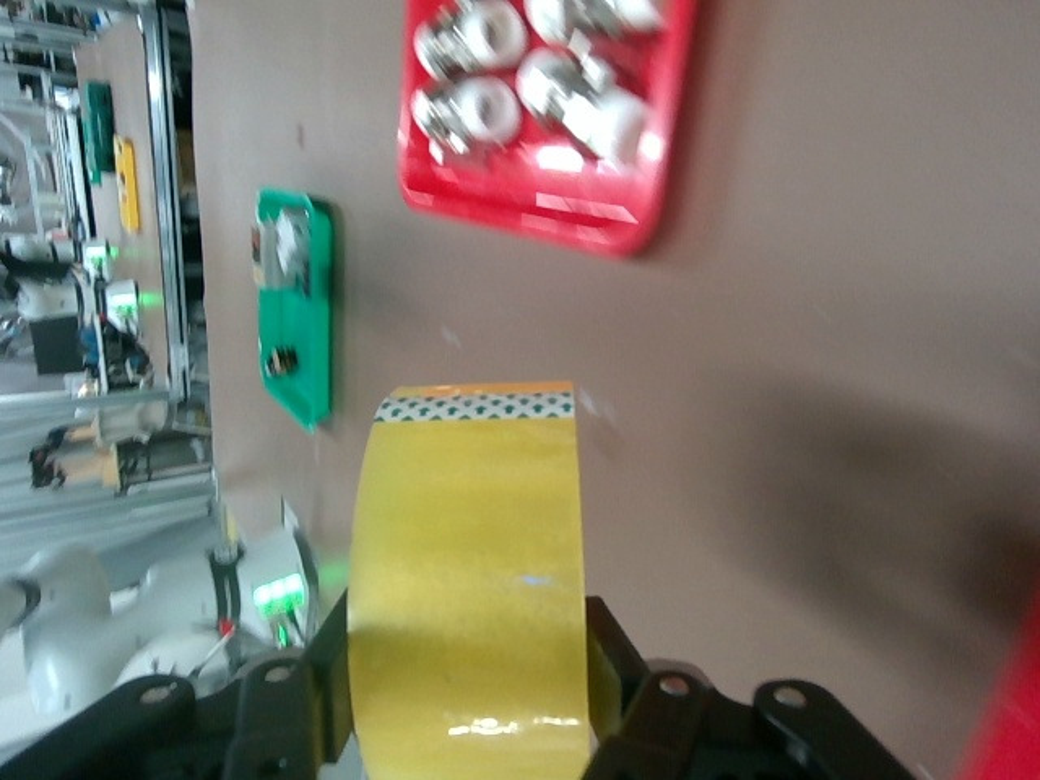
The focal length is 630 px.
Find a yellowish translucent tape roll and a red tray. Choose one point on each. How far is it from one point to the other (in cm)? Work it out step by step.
Yellowish translucent tape roll: at (467, 577), depth ≈ 14.0 cm
Red tray: at (532, 187), depth ≈ 49.2 cm
Offset across the image ≈ 20.2 cm
Depth offset = 49.2 - 14.0 = 35.2 cm
Distance = √(offset across the image² + depth offset²) = √(20.2² + 35.2²) = 40.6 cm
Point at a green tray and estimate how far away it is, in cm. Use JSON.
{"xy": [294, 312], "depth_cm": 98.6}
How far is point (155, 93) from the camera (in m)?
1.875
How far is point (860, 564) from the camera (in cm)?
32.5
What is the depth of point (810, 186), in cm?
32.2
